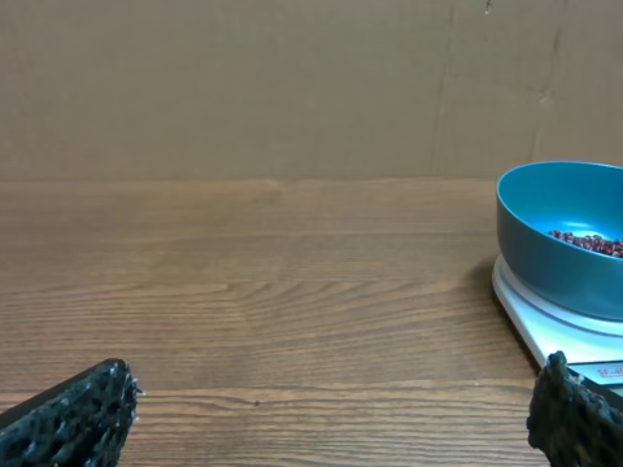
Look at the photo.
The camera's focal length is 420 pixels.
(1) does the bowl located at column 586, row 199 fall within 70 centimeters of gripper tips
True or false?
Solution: true
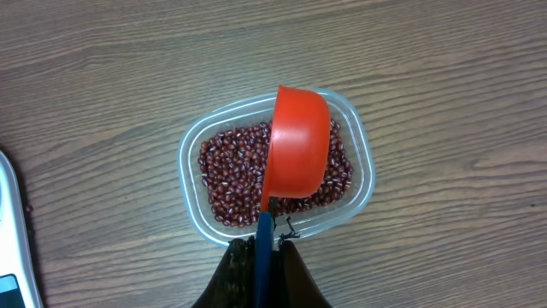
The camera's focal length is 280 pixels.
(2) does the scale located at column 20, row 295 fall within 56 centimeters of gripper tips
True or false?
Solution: true
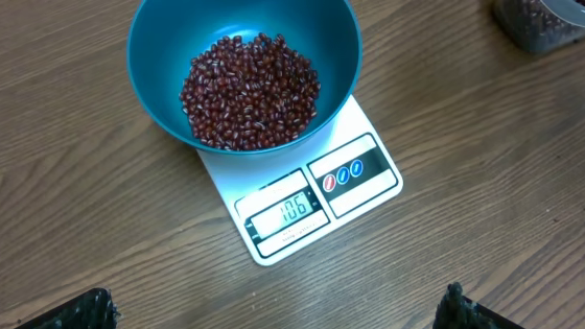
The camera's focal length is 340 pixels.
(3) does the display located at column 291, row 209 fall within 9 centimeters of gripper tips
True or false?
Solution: false
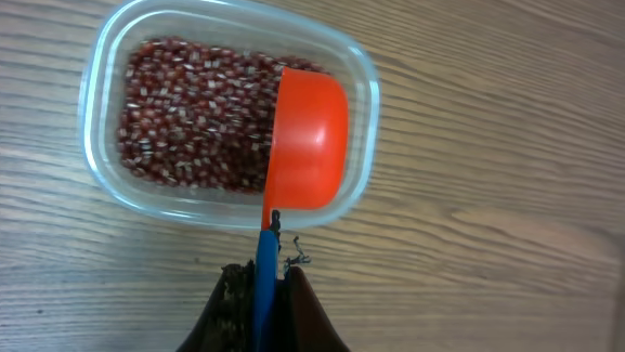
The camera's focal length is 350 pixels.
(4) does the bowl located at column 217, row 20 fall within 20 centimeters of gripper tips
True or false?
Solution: true
